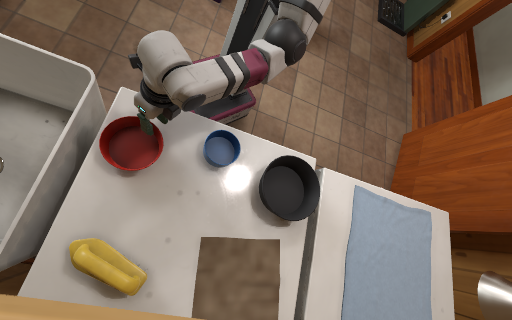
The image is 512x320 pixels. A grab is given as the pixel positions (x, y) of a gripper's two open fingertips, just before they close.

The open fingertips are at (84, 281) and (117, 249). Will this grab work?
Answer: Yes

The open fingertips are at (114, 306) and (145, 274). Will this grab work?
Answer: No

